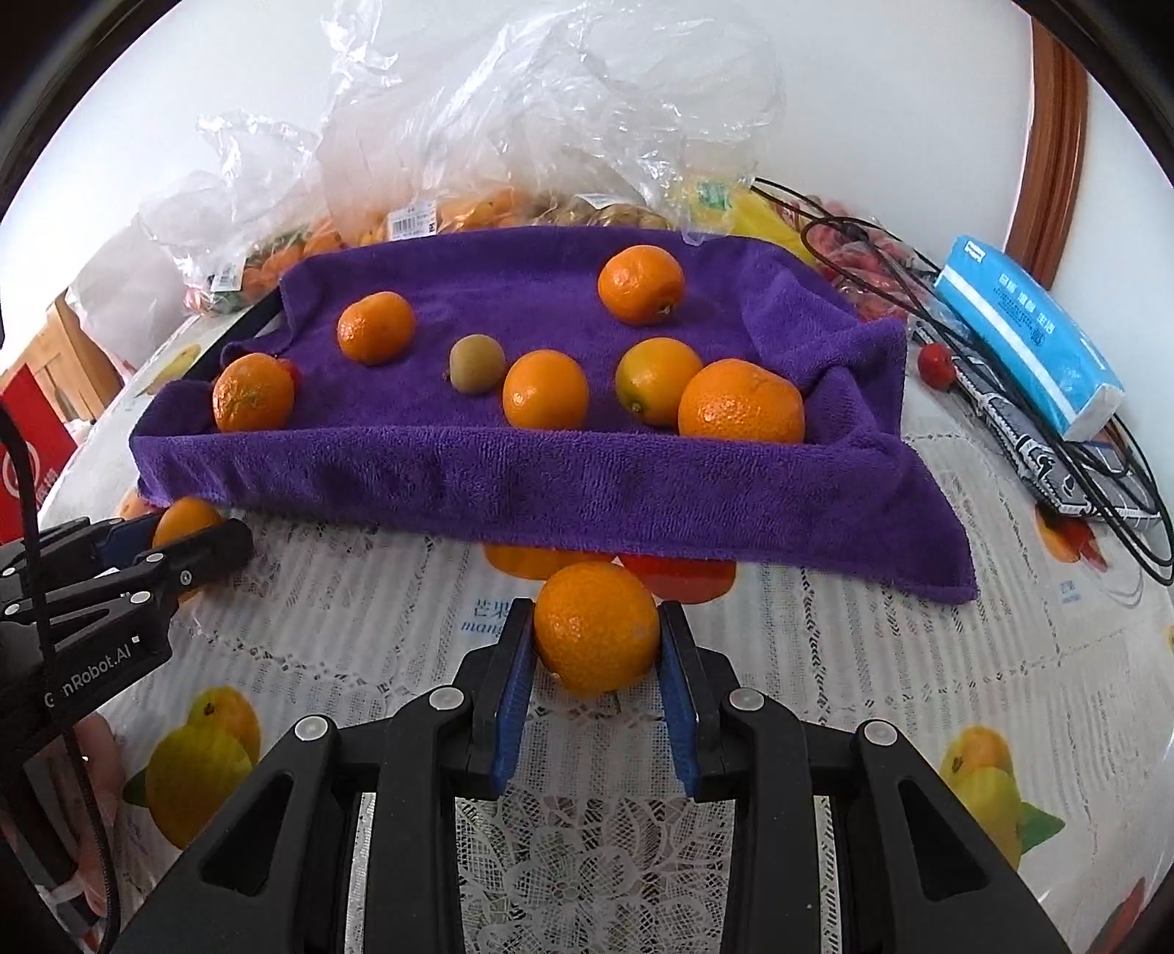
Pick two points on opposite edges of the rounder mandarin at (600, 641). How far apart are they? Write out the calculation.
Actual size ≈ 3.3 cm
Endpoints: (577, 560), (615, 690)
Size in pixels = √((615 - 577)² + (690 - 560)²) = 135 px
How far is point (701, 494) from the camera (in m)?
0.124
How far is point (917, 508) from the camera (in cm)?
11.8
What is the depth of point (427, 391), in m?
0.189
